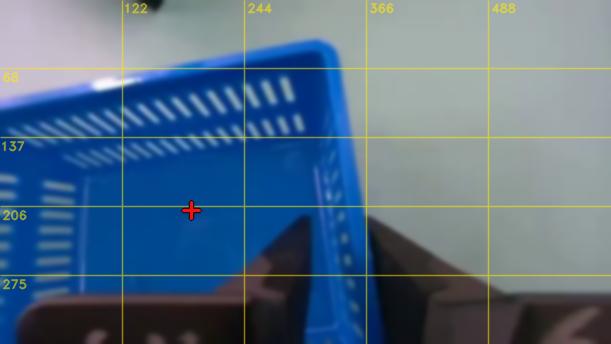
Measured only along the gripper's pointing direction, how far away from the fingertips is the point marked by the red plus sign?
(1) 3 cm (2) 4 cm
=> (2)
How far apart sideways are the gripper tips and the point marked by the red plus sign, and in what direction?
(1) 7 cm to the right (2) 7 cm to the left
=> (2)
